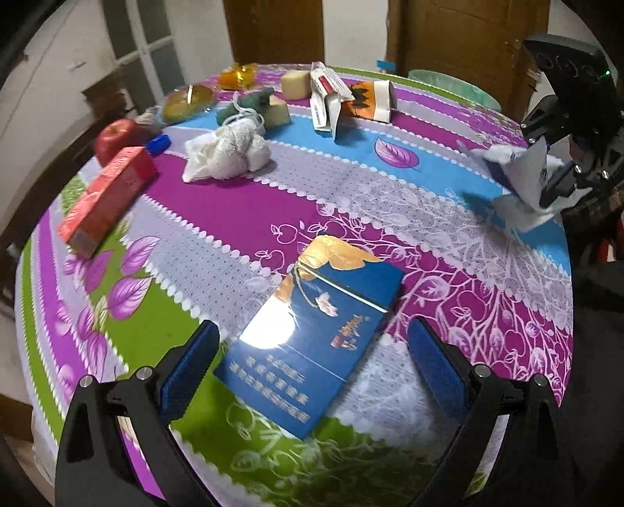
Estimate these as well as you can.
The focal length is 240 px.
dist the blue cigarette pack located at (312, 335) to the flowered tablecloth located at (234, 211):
0.11 metres
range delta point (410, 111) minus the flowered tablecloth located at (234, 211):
0.09 metres
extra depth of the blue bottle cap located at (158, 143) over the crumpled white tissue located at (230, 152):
0.08 metres
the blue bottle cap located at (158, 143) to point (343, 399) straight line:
0.34 metres
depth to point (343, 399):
0.10 metres
